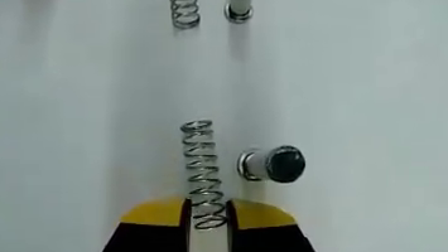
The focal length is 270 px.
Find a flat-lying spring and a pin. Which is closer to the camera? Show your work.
Flat-lying spring: pixel (200, 161), depth ~ 12.6 cm
Pin: pixel (270, 164), depth ~ 6.6 cm
Comparison: 6.6 < 12.6
Answer: pin
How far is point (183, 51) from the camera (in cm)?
14.6
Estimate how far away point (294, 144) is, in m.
0.128
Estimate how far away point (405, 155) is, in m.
0.124
